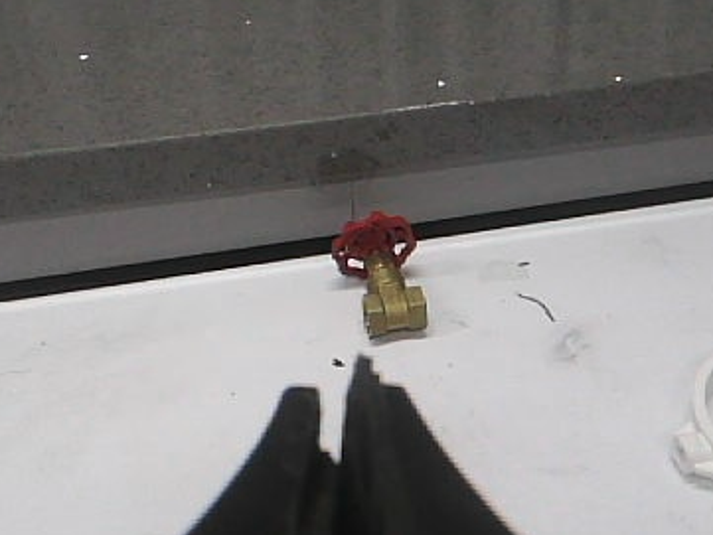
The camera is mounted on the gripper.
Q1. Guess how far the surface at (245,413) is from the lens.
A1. Around 50.5 cm.

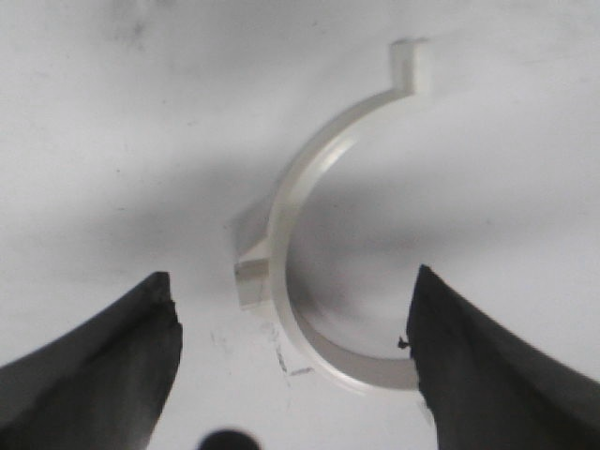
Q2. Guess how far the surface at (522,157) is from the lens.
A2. Around 18.0 cm.

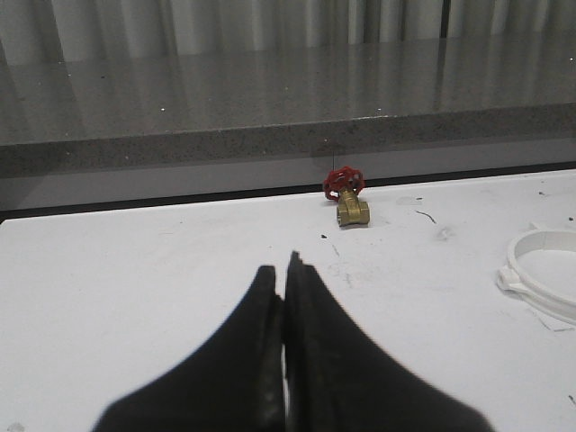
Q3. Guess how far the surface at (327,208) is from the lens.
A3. Around 54.3 cm.

